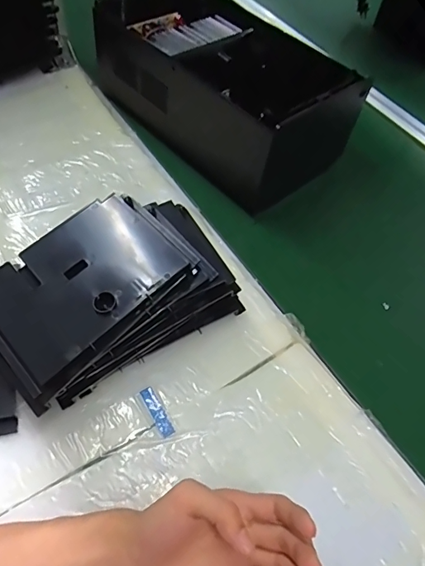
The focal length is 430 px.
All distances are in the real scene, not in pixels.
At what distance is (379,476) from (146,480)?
0.677ft

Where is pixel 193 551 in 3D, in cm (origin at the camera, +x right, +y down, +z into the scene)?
(-1.4, 19.2, 31.4)

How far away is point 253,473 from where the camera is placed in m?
0.387

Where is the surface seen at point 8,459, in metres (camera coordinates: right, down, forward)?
(-0.176, 0.152, 0.374)

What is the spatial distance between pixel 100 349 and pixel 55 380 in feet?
0.146

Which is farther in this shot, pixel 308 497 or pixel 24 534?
pixel 308 497

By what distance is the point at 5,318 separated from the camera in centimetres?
38.9

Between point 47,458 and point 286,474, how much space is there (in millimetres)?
211

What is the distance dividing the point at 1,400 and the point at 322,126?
47.0 centimetres

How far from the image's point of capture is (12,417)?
39.0cm

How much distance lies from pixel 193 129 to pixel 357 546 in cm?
49.2

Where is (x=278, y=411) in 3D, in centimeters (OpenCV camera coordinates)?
(6.3, 12.2, 41.9)

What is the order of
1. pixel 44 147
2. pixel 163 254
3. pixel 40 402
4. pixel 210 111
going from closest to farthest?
pixel 40 402 < pixel 163 254 < pixel 210 111 < pixel 44 147

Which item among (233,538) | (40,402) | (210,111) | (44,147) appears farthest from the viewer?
(44,147)

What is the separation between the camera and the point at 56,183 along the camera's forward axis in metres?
0.558

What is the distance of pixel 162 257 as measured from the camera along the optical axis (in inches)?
15.81

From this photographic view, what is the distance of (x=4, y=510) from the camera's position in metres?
0.356

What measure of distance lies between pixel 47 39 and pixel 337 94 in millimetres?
444

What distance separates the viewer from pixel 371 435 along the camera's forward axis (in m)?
0.415

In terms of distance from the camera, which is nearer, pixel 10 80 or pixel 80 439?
pixel 80 439

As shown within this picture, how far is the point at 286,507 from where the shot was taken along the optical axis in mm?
311

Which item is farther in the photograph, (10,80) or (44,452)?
(10,80)

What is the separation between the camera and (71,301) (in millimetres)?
386
